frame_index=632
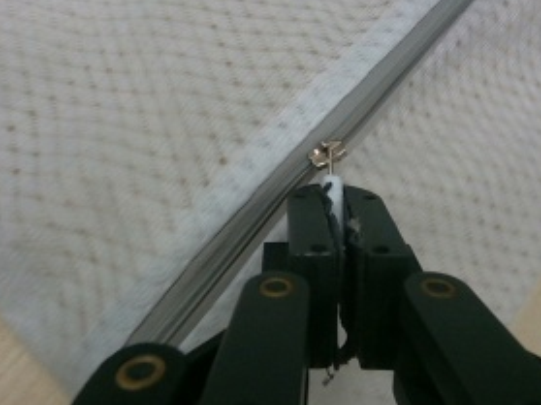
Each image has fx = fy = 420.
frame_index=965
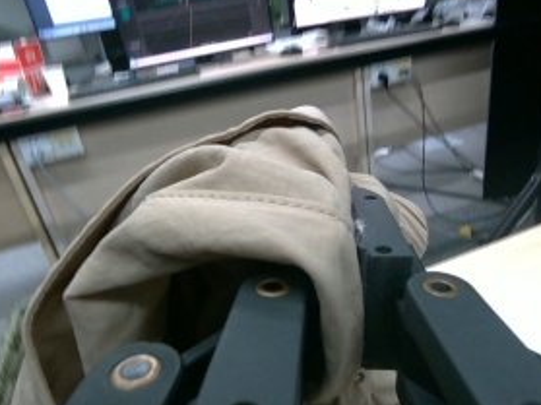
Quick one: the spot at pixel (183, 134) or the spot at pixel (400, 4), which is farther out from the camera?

The spot at pixel (400, 4) is more distant.

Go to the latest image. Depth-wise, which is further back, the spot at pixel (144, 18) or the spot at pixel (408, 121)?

The spot at pixel (408, 121) is further away.

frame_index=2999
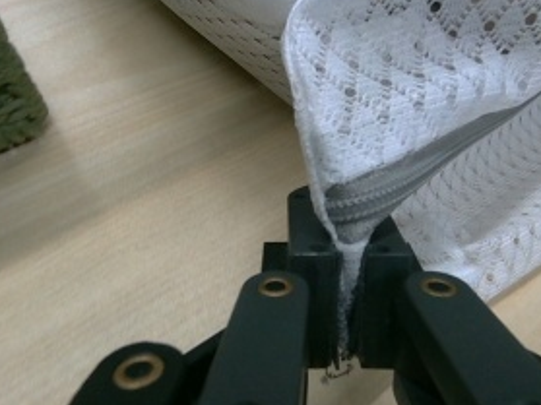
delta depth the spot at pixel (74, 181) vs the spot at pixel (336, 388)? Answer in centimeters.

It's 2.9 cm deeper.

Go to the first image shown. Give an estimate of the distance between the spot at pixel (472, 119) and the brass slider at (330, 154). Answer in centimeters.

It's about 6.0 cm.

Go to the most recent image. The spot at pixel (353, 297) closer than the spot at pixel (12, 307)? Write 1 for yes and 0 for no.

1

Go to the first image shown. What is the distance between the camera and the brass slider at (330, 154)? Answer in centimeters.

12.5 cm.

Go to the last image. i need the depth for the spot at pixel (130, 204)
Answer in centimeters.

Approximately 12.6 cm.

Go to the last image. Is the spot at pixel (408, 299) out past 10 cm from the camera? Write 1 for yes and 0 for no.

0

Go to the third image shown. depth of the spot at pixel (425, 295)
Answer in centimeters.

It's roughly 6.8 cm from the lens.

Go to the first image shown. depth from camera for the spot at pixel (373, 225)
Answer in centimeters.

Maybe 8.6 cm.

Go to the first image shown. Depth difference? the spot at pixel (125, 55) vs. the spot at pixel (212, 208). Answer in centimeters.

Roughly 3.4 cm farther from the camera.

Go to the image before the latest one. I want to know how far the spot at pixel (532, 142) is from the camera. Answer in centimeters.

Around 133.0 cm.

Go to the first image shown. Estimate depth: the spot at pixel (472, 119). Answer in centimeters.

14.6 cm.

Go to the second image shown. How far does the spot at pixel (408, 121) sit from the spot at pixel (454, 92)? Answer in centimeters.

Just about 26.2 cm.

